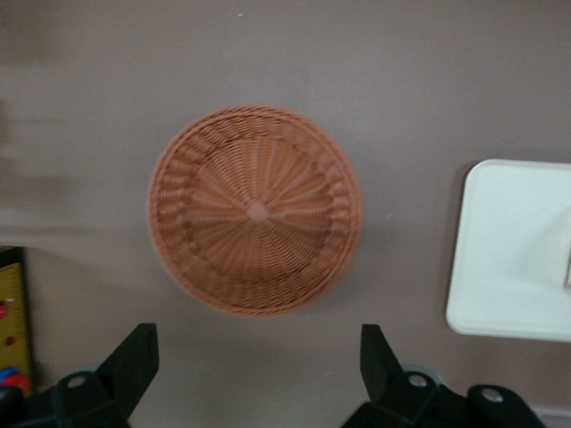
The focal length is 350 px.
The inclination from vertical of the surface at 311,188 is 83 deg.
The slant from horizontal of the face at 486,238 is 0 deg.
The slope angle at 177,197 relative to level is 53 deg.
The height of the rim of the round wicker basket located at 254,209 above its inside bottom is 1.8 inches.
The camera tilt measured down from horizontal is 81 deg.
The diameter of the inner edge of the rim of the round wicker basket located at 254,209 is 10.8 inches.
